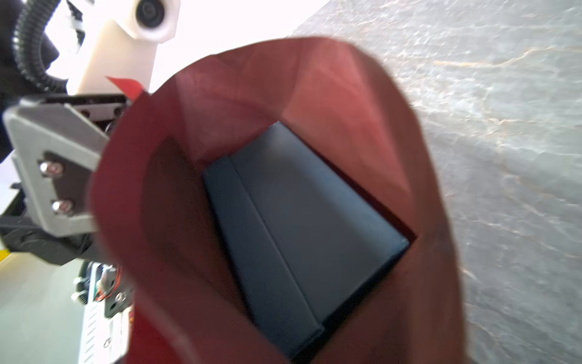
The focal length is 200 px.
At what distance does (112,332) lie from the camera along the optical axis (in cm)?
28.3

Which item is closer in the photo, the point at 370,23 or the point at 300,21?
the point at 370,23

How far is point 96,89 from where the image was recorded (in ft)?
0.481

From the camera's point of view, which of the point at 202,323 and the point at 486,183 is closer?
the point at 202,323

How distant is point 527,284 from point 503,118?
16.6cm

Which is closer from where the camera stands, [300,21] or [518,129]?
[518,129]

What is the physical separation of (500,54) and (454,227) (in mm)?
249

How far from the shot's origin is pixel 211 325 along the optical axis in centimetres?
6.2

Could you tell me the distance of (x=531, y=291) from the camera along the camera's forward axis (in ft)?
0.513

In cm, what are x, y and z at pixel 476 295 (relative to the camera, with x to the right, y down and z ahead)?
(14.8, 9.2, 16.6)

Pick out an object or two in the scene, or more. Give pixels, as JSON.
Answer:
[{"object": "gift box", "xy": [302, 227]}]

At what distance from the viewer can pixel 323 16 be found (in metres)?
0.541

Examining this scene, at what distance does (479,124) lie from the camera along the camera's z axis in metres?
0.237

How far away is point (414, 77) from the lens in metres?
0.312

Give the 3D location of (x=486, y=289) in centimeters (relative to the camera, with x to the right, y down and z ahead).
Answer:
(15.6, 8.8, 16.6)

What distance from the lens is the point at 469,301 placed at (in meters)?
0.166

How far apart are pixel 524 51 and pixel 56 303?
2.654ft

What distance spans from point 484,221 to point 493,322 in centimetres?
7.7
